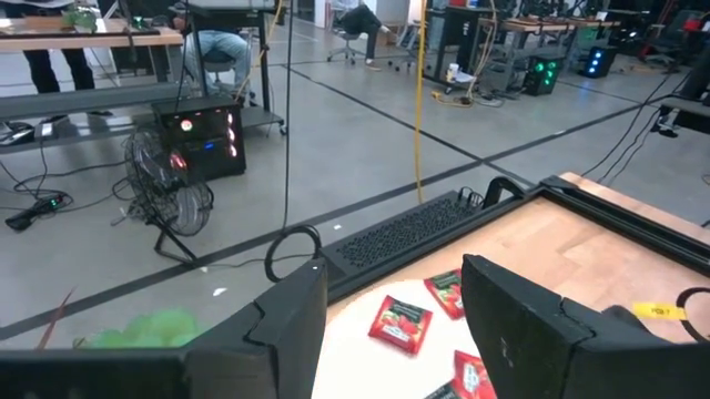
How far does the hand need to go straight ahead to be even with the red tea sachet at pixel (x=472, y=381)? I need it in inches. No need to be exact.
Around 8in forward.
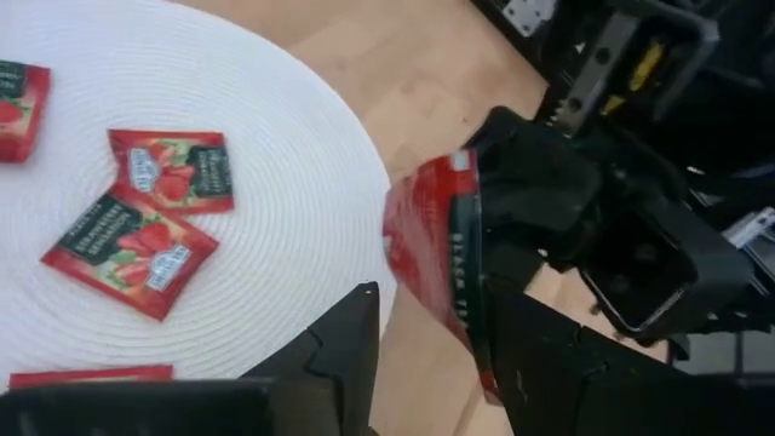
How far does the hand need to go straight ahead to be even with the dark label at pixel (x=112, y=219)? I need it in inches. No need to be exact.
Around 5in forward.
